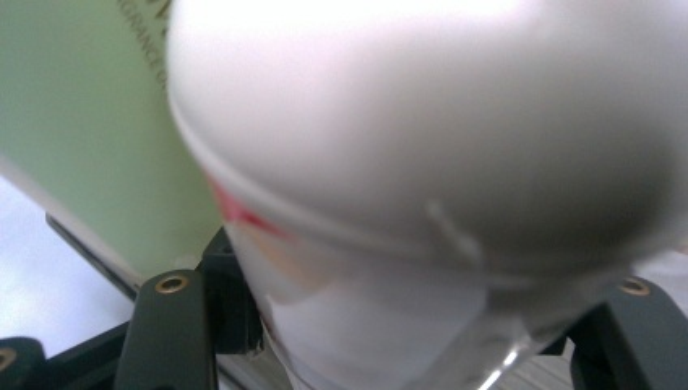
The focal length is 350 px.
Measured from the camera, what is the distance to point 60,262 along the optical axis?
0.720ft

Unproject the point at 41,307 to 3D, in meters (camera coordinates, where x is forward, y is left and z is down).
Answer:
(0.202, 0.174, 0.065)

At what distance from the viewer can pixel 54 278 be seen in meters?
0.21

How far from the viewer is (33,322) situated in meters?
0.20

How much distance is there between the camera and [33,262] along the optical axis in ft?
0.72

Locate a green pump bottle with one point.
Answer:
[90,122]

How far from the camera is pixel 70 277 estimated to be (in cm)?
21.3

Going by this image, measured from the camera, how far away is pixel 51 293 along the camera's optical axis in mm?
207

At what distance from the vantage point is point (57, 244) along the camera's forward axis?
227mm

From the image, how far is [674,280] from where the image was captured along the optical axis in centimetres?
16.6

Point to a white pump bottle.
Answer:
(422, 163)

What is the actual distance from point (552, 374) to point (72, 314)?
0.26m

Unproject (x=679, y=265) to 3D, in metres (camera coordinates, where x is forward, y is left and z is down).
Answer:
(0.163, -0.156, 0.033)
